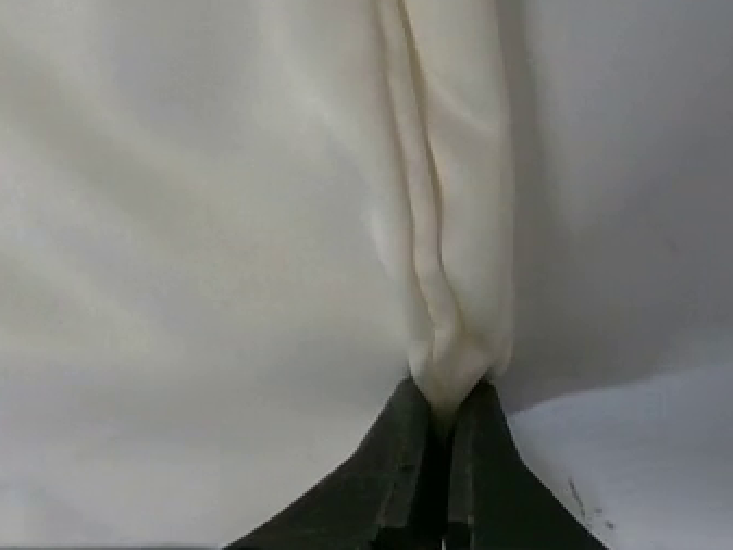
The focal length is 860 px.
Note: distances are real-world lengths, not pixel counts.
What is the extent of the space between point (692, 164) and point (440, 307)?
0.145 ft

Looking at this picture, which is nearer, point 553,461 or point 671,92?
point 671,92

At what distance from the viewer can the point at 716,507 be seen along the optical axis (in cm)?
14.1

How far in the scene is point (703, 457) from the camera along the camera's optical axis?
0.448ft

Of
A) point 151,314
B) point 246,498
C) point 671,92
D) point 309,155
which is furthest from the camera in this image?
point 246,498

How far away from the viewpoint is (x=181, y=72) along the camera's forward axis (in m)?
0.13

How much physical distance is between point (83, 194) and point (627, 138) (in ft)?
0.29

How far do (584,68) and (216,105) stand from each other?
5.6 cm

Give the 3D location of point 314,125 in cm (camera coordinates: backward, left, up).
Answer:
(-12.9, 0.7, 2.2)

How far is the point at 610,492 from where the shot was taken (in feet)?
0.48

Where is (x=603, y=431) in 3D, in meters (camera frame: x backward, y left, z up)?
(-0.140, -0.040, -0.026)

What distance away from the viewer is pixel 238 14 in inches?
4.94

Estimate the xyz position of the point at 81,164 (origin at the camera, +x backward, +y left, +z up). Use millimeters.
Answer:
(-144, 45, 18)

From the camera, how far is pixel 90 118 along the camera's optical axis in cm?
14.0

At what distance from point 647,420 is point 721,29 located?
64 mm

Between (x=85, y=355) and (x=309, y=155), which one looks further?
(x=85, y=355)

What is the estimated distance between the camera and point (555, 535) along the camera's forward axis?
0.261ft

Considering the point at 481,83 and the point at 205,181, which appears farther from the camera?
the point at 205,181

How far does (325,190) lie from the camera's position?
0.13 metres

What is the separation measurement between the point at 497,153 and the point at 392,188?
0.02m

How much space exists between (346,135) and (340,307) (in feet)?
0.09

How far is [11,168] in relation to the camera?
0.491 ft

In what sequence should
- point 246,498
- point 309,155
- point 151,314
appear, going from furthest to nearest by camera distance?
point 246,498, point 151,314, point 309,155
